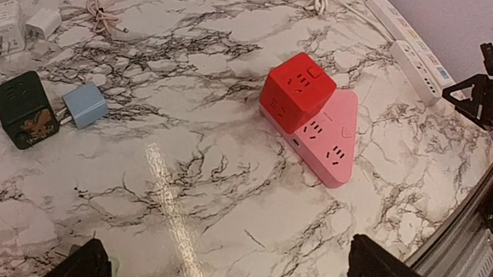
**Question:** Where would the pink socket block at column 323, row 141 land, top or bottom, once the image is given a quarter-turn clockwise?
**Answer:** bottom

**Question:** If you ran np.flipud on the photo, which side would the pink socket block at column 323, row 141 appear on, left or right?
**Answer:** right

